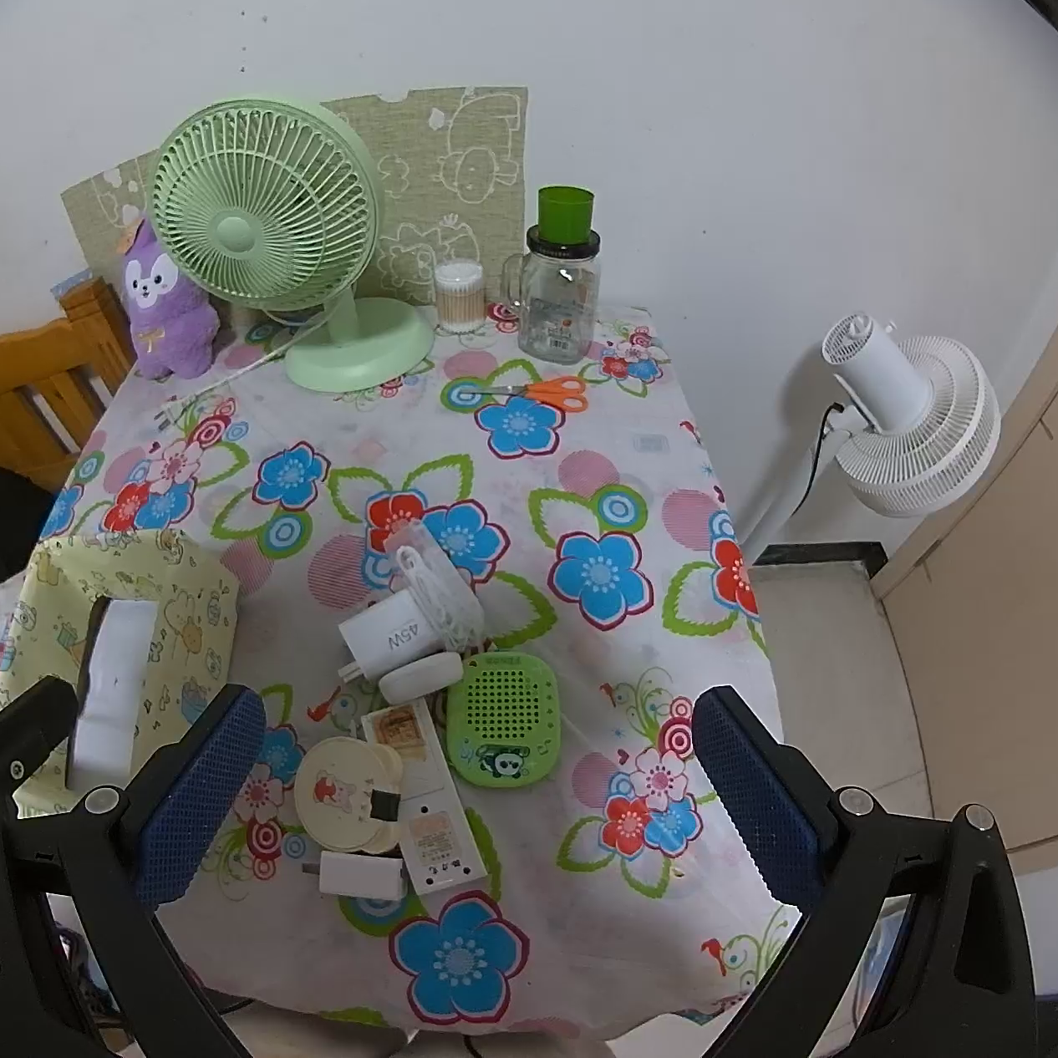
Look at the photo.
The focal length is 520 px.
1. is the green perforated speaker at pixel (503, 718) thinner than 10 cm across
Yes
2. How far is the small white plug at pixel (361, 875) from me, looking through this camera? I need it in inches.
9.5 in
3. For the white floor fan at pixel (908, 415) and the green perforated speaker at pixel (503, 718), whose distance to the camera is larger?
The white floor fan
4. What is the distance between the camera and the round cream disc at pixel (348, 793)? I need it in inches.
11.0 in
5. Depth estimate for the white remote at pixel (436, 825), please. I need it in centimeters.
27.3 cm
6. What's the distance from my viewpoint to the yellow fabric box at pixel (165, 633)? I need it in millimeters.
263 mm
